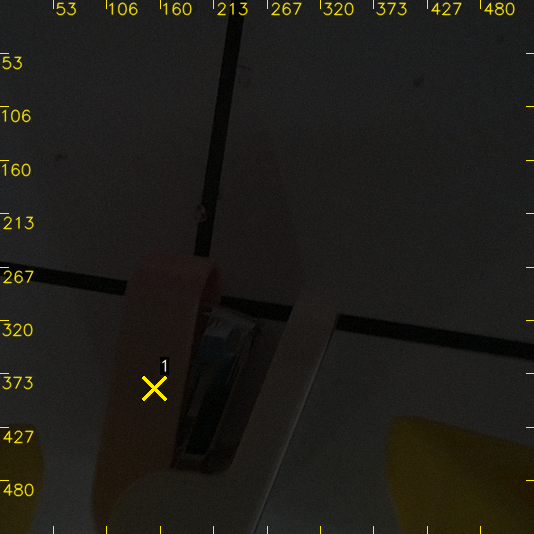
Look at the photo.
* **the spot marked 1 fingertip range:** 1.6 centimeters
